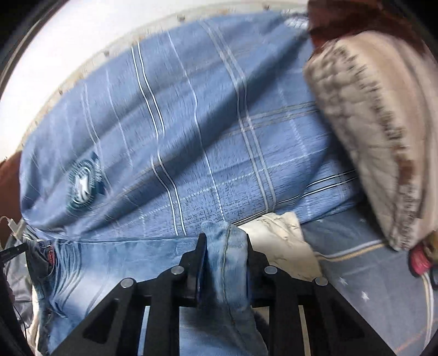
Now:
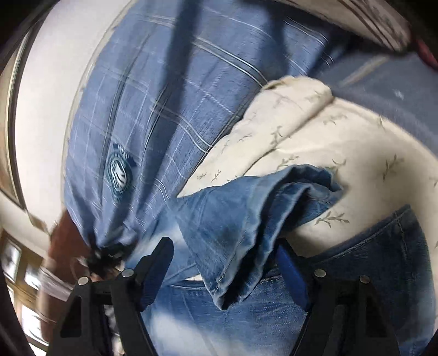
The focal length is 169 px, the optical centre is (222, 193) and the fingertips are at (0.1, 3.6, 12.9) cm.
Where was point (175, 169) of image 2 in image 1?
[141, 229]
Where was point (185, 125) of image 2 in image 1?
[173, 198]
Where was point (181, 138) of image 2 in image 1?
[163, 208]
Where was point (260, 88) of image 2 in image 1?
[263, 214]
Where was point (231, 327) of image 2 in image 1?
out of view
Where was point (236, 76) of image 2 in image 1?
[252, 192]
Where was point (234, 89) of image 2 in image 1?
[242, 204]
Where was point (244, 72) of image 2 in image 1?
[261, 194]
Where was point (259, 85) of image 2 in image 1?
[265, 212]
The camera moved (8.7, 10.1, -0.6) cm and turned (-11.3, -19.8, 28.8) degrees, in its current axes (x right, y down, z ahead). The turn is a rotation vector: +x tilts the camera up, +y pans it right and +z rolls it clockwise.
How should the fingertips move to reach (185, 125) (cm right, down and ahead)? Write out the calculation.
Same point in image 1: (173, 198)
Lens distortion: too large to triangulate
Estimated depth ≈ 30.1 cm
Right of the camera ≈ -7.1 cm
Down from the camera ≈ -13.1 cm
From the fingertips = (right, down, depth) - fingertips = (-7.1, -13.1, 30.1) - (0.1, 3.6, 12.9) = (-7.2, -16.7, 17.2) cm
Is that point where the fingertips would close? no
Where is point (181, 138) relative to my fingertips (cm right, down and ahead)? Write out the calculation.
Same point in image 1: (163, 208)
Lens distortion: too large to triangulate
Estimated depth ≈ 31.4 cm
Right of the camera ≈ -7.9 cm
Down from the camera ≈ -10.7 cm
From the fingertips = (right, down, depth) - fingertips = (-7.9, -10.7, 31.4) - (0.1, 3.6, 12.9) = (-8.0, -14.3, 18.5) cm
Is that point where the fingertips would close? no
